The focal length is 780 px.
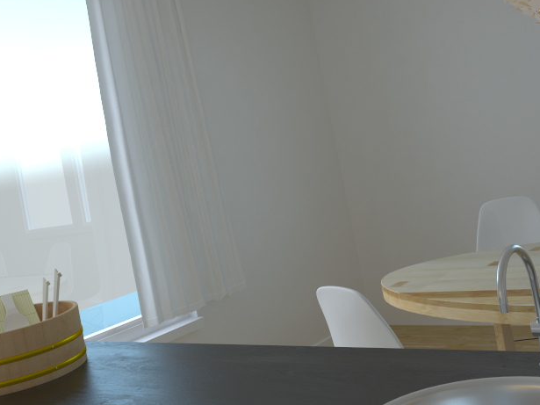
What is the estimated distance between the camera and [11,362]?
5.89ft

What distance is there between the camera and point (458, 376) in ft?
4.52

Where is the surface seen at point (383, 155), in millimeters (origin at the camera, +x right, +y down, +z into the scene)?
(778, -329, 5395)

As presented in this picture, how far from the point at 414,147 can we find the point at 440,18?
2.83 ft

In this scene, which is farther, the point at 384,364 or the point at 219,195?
the point at 219,195

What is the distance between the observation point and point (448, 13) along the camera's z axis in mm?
4929

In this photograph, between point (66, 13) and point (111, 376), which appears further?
point (66, 13)

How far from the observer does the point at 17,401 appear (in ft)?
5.64

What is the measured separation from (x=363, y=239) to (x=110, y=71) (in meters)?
2.44

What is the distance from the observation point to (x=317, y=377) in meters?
1.51

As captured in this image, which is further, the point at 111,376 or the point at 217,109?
the point at 217,109

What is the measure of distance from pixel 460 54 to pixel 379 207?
1.21 metres

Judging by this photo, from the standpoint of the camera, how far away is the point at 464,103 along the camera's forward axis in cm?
498

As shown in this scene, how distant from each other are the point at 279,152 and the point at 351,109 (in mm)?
735

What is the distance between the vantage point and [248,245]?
4721mm

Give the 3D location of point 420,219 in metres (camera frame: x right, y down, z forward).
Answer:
(1.00, 0.11, 5.32)

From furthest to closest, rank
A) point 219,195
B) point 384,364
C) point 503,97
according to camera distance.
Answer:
point 503,97
point 219,195
point 384,364

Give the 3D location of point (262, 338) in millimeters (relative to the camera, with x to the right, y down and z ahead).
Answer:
(-45, 805, 4744)

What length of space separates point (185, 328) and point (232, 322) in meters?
0.43

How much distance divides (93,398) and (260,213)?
3.24 m

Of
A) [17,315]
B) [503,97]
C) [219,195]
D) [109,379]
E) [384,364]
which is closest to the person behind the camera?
[384,364]

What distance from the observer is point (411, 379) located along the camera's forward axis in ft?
4.61

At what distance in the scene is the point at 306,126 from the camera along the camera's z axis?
5340 millimetres
